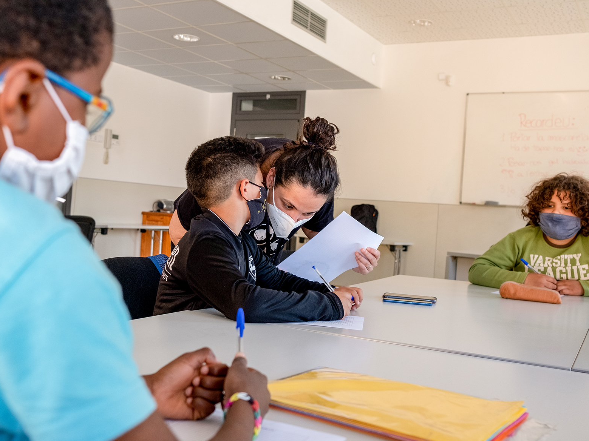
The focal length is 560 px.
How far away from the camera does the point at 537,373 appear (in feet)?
3.60

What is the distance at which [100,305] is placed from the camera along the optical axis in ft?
1.38

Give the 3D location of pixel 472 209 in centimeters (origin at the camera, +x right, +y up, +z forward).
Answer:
(169, 10, 535)

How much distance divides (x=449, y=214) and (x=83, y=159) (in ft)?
17.0

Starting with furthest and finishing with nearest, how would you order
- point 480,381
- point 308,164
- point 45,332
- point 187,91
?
point 187,91
point 308,164
point 480,381
point 45,332

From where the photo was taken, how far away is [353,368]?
1037 millimetres

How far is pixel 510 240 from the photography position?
2869 mm

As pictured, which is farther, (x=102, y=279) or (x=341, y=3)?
(x=341, y=3)

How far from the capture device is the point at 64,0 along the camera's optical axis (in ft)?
1.52

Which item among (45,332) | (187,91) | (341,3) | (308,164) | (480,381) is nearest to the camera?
(45,332)

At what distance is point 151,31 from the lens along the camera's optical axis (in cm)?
445

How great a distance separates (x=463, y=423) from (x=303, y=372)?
12.8 inches

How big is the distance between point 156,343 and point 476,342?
30.0 inches

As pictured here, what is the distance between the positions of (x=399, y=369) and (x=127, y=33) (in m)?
4.25

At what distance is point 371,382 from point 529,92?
191 inches

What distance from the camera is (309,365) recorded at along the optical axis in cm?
104

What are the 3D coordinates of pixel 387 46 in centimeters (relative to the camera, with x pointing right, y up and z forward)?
(95, 179, 575)

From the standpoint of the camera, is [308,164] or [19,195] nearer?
[19,195]

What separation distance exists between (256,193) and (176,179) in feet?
16.2

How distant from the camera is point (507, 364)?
46.0 inches

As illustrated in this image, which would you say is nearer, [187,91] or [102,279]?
[102,279]

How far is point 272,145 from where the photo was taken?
2.23 meters

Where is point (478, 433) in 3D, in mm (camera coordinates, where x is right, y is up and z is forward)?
(227, -263, 698)
